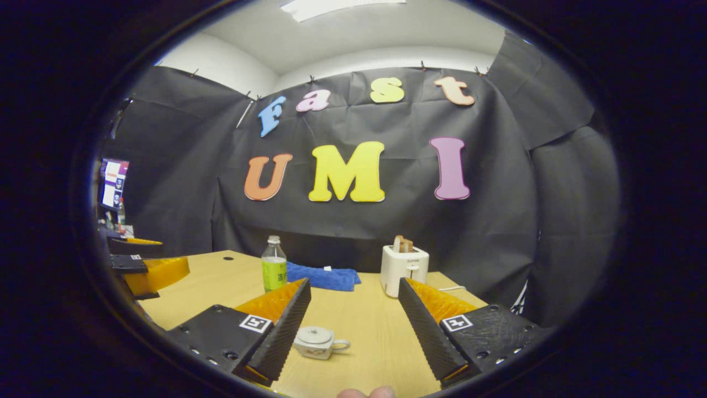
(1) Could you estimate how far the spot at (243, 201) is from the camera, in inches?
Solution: 34.8 in
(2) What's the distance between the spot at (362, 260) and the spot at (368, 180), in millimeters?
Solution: 386 mm
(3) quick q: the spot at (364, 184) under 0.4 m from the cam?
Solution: no
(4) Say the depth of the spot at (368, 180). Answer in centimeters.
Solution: 74.4 cm
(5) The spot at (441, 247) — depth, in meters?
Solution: 0.646 m
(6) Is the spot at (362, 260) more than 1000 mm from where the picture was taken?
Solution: no
